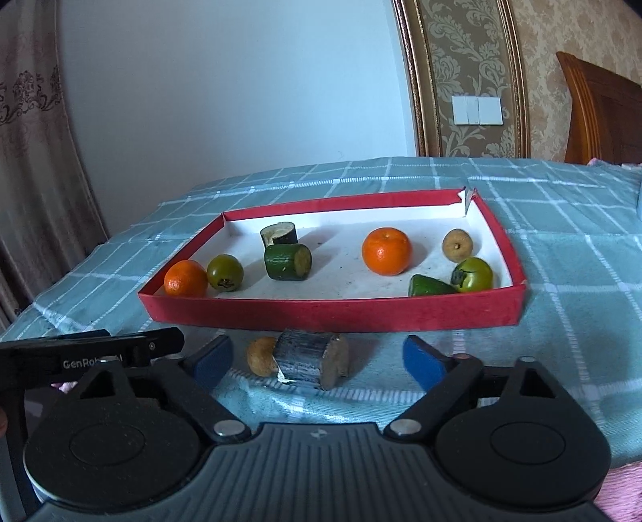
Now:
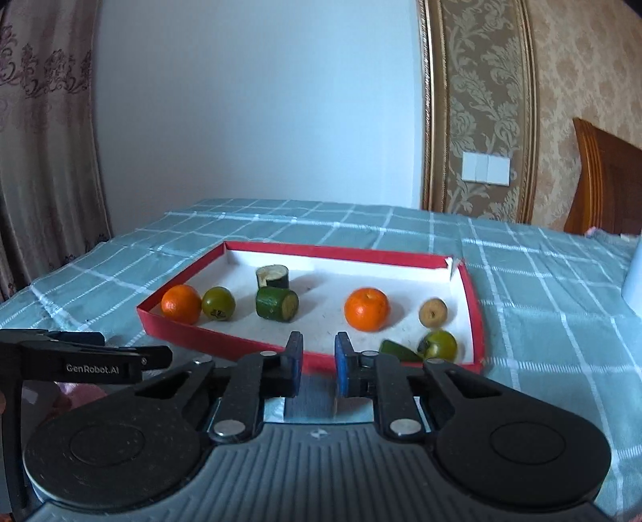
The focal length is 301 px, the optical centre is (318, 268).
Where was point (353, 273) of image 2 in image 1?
[365, 220]
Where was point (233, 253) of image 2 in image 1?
[234, 224]
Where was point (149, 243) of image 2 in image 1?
[146, 234]
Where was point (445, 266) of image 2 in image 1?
[459, 200]
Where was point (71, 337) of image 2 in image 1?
[72, 337]
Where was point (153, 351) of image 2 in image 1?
[161, 334]
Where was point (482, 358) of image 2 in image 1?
[521, 281]
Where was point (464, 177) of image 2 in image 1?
[456, 121]
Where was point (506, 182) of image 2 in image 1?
[499, 121]
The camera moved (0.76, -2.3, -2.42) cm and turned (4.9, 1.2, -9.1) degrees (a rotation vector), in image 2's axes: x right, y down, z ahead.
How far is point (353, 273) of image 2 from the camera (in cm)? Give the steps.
Match in image 1: (365, 220)
Lens distortion: small
With the camera's turn undone = (365, 220) rotated by (-4.9, -1.2, 9.1) degrees = (363, 254)
Parallax in y = 254 − 273 = -19 px
Pixels from centre = 254 − 268 = -14 px
Depth = (focal length × move down − pixels from centre × move ahead) ÷ parallax = (301 × (-2.3) − (-14) × (-2.42)) ÷ (-19) = (-692.3 − 33.88) ÷ (-19) = -726.18 ÷ (-19) = 38.2 cm
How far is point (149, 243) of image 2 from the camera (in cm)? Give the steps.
Match in image 1: (146, 234)
Lens distortion: too large to triangulate
Depth ≈ 52.0 cm
